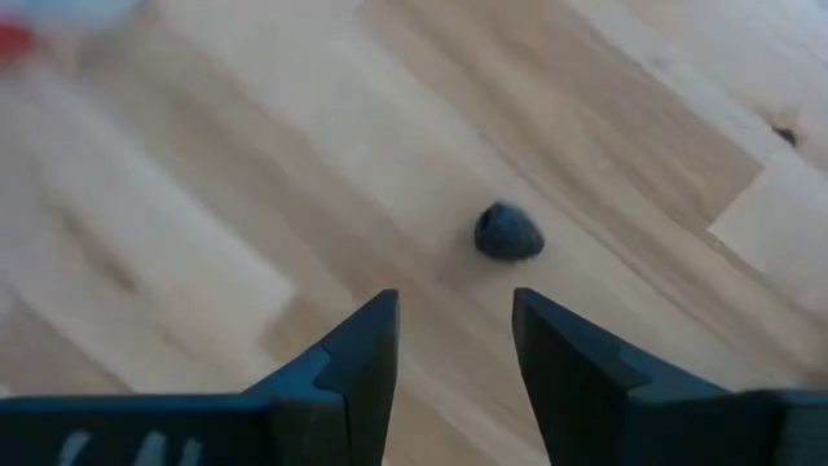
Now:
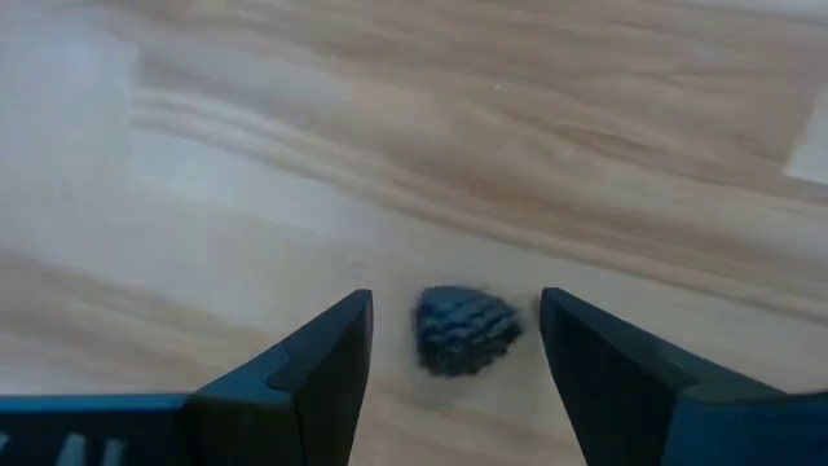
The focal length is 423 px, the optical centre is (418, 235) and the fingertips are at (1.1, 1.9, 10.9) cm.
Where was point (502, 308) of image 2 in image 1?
[533, 230]
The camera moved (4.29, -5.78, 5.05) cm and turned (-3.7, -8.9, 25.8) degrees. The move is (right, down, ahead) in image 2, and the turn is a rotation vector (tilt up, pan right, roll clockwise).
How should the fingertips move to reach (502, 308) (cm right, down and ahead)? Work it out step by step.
In image 1: (533, 230)
Lens distortion: small
Without the rotation = (533, 230) rotated by (3.7, 8.9, -25.8) degrees = (585, 135)
Parallax in y = 135 - 308 = -173 px
Pixels from centre = 135 - 235 = -100 px
Depth = (focal length * move down - pixels from centre * move ahead) / parallax = (423 * (-5.78) - (-100) * 5.05) / (-173) = (-2444.94 - (-505)) / (-173) = -1939.94 / (-173) = 11.2 cm
Right of the camera = (x - centre x) * depth / focal length = (502 - 418) * 11.2 / 423 = 2.2 cm
Down from the camera = (y - centre y) * depth / focal length = (308 - 235) * 11.2 / 423 = 1.9 cm
From the fingertips = (right, down, depth) - fingertips = (2.2, 1.9, 11.2) - (1.1, 1.9, 10.9) = (1.1, 0.0, 0.3) cm
Between the fingers? yes
